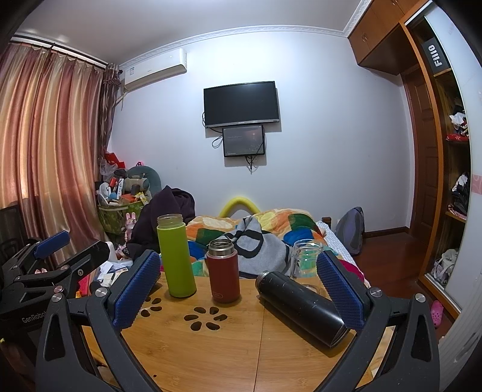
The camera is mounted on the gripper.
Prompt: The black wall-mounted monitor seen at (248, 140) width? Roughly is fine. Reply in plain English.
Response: In reality, the black wall-mounted monitor seen at (248, 140) is 16 in wide.

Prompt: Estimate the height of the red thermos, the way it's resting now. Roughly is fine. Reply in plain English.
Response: In this pose, the height of the red thermos is 5 in.

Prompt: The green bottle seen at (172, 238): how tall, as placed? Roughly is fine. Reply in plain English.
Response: The green bottle seen at (172, 238) rises 7 in from the table.

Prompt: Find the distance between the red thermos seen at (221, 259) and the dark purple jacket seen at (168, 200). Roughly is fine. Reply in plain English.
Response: From the red thermos seen at (221, 259) to the dark purple jacket seen at (168, 200) it is 35 in.

